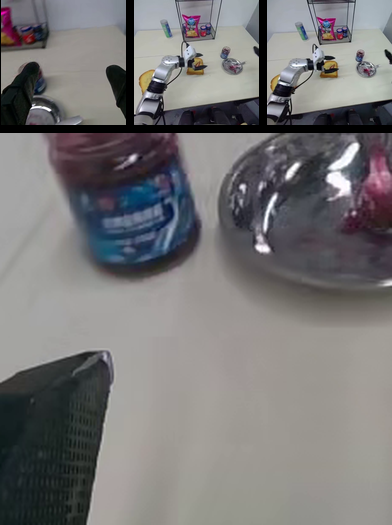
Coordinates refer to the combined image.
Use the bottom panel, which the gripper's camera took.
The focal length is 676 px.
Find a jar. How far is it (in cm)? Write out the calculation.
Pixel: (119, 168)
Opposite edges: (65, 190), (179, 152)
Size in the image = √((179 − 65)² + (190 − 152)²) = 120 px
True size ≈ 5.2 cm
Distance = focal length × true size ÷ size in the image = 676 × 5.2 ÷ 120 = 29.3 cm
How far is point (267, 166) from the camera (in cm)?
34.0
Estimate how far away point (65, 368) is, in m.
0.09
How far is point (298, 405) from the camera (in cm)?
25.7
